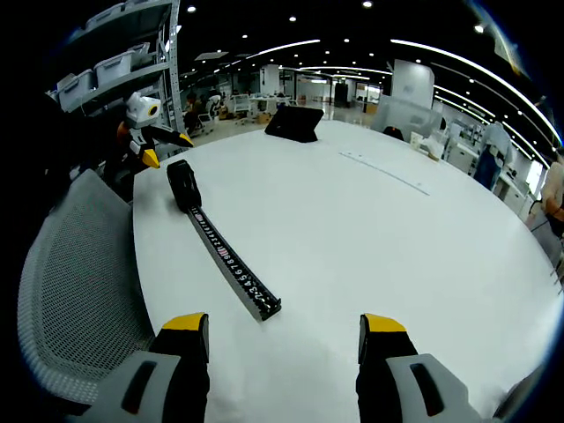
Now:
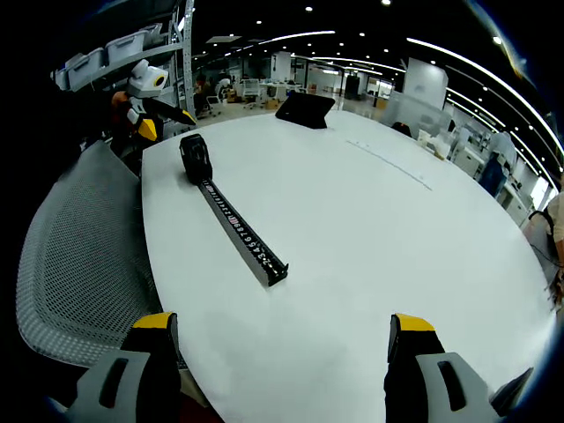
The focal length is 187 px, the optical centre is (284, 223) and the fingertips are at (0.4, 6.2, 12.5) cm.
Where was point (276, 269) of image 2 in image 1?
[269, 303]
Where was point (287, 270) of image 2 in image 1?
[280, 303]
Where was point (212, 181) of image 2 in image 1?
[201, 209]
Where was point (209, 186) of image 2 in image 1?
[198, 214]
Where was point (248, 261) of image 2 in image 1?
[239, 295]
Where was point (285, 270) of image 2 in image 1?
[278, 304]
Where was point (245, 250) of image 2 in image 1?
[236, 284]
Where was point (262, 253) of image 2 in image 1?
[253, 286]
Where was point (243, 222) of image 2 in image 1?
[233, 253]
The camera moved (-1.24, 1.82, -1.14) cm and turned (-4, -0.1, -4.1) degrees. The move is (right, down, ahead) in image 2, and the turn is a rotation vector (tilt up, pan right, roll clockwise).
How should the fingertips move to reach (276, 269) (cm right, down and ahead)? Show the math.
Same point in image 1: (269, 303)
Lens distortion: too large to triangulate
Depth by eye ≈ 19.1 cm
Right of the camera = (x − centre x) × depth ÷ focal length = (276 − 284) × 19.1 ÷ 187 = -0.8 cm
Down from the camera = (y − centre y) × depth ÷ focal length = (269 − 223) × 19.1 ÷ 187 = 4.7 cm
Offset = (right, down, depth) − fingertips = (-0.8, 4.7, 19.1) − (0.4, 6.2, 12.5) = (-1.2, -1.5, 6.6) cm
Between the fingers? no
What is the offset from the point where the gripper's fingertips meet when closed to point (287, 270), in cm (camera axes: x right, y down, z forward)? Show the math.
Same point in image 1: (280, 303)
Lens distortion: too large to triangulate
Depth by eye ≈ 20.7 cm
Right of the camera = (x − centre x) × depth ÷ focal length = (287 − 284) × 20.7 ÷ 187 = 0.3 cm
Down from the camera = (y − centre y) × depth ÷ focal length = (270 − 223) × 20.7 ÷ 187 = 5.2 cm
Offset = (right, down, depth) − fingertips = (0.3, 5.2, 20.7) − (0.4, 6.2, 12.5) = (-0.1, -1.0, 8.2) cm
Between the fingers? no
